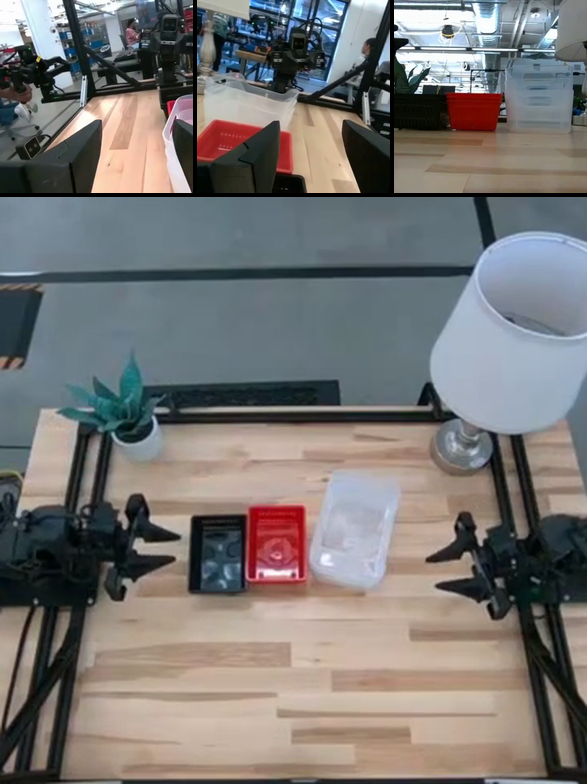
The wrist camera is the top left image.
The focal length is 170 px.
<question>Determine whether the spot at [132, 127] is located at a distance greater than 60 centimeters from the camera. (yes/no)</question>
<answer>no</answer>
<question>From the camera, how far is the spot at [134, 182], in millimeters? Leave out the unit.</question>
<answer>298</answer>
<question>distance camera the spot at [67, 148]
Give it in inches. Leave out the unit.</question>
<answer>2.8</answer>
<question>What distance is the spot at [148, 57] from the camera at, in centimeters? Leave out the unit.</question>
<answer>105.7</answer>
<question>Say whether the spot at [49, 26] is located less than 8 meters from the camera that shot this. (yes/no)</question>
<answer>yes</answer>
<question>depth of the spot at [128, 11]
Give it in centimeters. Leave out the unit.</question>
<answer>371.7</answer>
